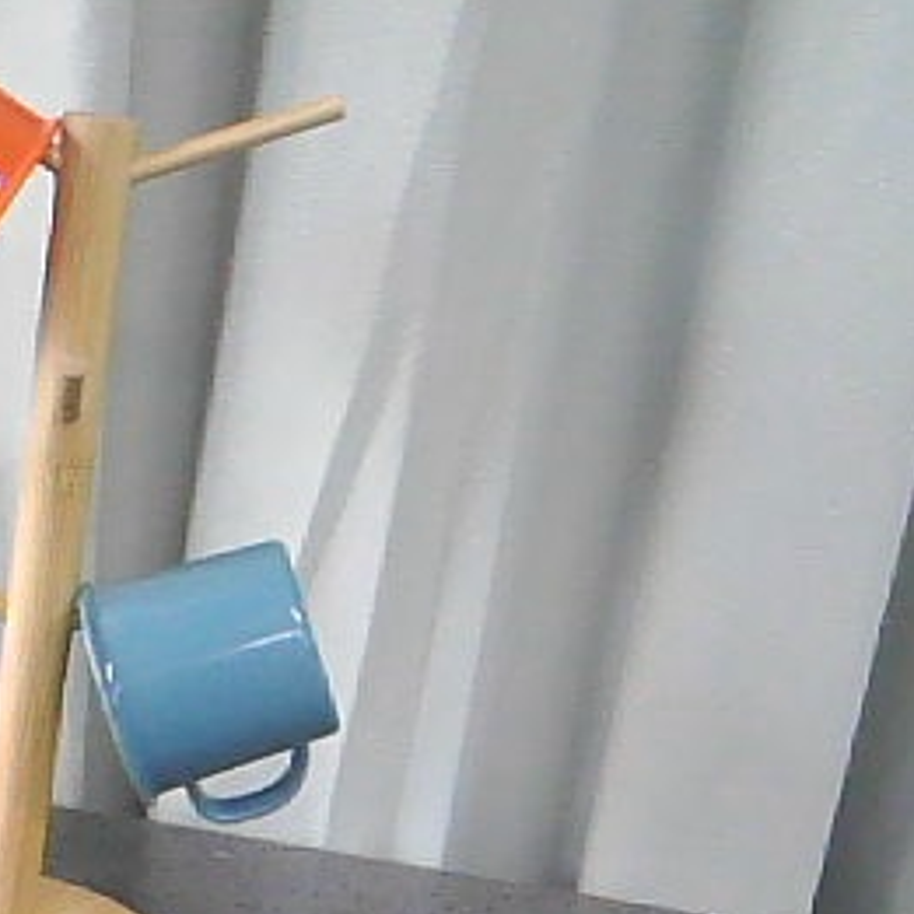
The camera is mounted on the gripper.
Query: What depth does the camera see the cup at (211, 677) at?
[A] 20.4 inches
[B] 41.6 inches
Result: A
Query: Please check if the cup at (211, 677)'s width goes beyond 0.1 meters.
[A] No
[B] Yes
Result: A
